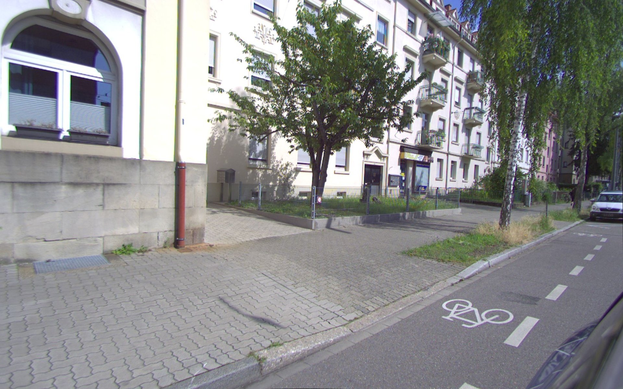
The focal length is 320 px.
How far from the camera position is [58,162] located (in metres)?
4.77

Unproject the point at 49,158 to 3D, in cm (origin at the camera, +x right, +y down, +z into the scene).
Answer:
(-375, -46, 468)

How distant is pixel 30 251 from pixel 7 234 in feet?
1.12

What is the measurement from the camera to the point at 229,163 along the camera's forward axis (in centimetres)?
1351

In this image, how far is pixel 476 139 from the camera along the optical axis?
3193 cm

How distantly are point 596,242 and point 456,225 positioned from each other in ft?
12.1

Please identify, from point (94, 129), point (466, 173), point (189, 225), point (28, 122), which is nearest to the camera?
point (28, 122)

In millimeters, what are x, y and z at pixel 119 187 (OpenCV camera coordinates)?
(-3112, -52, 5330)

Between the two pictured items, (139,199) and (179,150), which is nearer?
(139,199)

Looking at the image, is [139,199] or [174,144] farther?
[174,144]

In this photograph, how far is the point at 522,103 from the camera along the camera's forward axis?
9.24 metres

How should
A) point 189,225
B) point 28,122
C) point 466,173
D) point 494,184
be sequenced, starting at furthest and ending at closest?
point 466,173, point 494,184, point 189,225, point 28,122

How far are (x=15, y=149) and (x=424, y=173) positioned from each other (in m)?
24.1

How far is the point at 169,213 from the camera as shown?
5926mm

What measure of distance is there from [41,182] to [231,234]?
144 inches

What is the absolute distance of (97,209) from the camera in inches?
202

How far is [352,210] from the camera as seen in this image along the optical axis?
11.4 meters

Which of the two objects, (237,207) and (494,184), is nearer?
(237,207)

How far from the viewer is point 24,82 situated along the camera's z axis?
499 cm

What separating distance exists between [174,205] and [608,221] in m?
19.9

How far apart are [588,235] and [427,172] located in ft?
47.8

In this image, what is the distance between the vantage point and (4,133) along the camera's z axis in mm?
4687

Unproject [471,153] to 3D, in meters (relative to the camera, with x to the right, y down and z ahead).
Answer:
(15.05, -3.25, 29.44)
